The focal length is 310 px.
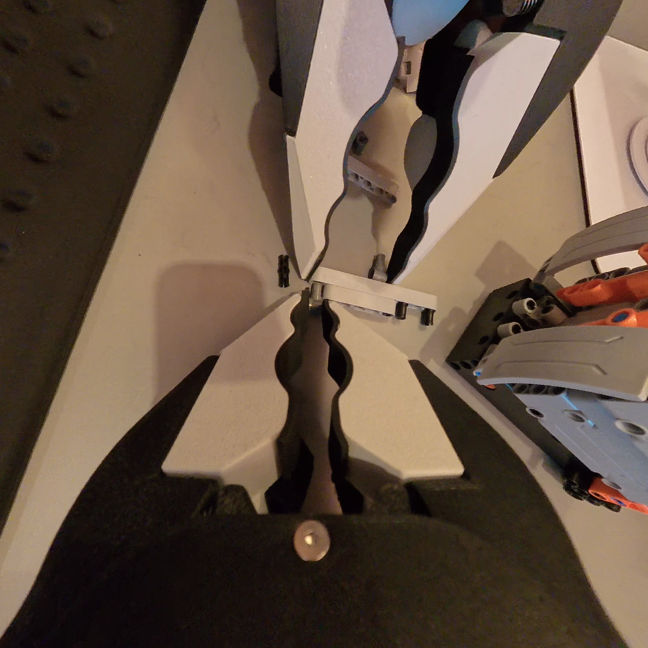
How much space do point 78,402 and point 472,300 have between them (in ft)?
0.66

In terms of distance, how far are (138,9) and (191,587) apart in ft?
0.72

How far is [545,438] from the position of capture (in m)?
0.16

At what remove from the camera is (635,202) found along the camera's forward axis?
23.2 cm

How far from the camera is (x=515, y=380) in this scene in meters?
0.11

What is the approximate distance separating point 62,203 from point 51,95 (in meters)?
0.05

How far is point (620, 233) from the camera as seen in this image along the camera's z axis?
12.5 centimetres

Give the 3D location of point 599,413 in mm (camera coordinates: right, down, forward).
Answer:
(94, 31, 108)

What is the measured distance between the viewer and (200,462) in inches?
2.51

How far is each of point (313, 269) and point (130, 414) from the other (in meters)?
0.10

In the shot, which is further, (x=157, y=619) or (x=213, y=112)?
(x=213, y=112)

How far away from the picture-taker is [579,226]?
0.22m

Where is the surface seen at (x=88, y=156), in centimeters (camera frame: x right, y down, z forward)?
(-9.7, -6.8, 12.5)

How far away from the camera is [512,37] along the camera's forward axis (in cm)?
9.5

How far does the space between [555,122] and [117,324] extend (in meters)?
0.31

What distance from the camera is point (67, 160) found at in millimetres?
121

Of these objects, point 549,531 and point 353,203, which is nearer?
point 549,531

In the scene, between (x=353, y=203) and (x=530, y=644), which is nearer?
(x=530, y=644)

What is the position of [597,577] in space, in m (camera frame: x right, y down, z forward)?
(0.146, 0.136, 0.167)

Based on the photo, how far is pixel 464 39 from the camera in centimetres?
11.0

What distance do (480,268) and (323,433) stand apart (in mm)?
134
